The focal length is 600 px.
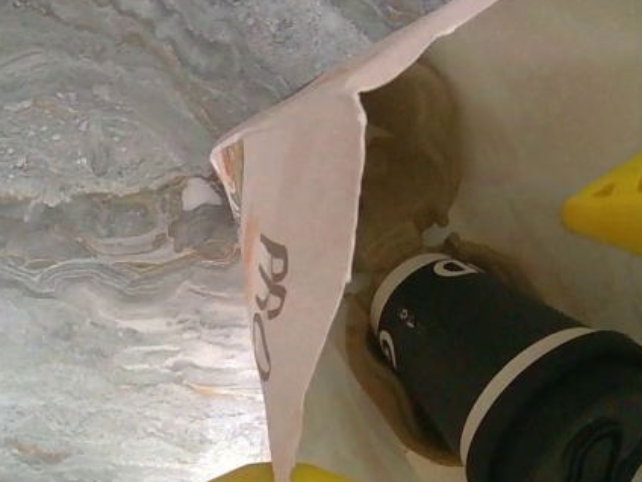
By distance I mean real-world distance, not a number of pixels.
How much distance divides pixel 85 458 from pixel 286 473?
0.949ft

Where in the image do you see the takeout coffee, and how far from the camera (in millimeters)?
(518, 394), 166 millimeters

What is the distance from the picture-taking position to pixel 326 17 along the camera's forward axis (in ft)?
1.16

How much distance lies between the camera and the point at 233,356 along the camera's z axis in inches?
13.40

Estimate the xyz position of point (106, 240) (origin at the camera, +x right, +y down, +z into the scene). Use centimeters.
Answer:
(-11.8, -0.1, 32.0)

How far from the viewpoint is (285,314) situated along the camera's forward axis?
89 mm

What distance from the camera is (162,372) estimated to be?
0.33 m

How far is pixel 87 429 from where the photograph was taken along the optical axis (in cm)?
31.7

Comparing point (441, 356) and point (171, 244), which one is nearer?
point (441, 356)

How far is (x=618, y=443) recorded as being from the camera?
161mm

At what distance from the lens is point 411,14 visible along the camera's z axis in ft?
1.21

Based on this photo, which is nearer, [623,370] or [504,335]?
[623,370]

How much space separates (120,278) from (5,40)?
140 mm

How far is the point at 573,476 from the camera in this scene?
160 millimetres

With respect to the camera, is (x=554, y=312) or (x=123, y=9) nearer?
(x=554, y=312)

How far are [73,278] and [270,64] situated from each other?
0.16 metres

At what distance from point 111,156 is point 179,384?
133 millimetres

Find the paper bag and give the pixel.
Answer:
(306, 212)

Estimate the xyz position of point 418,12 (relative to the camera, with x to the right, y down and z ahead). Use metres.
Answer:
(0.058, -0.136, 0.369)
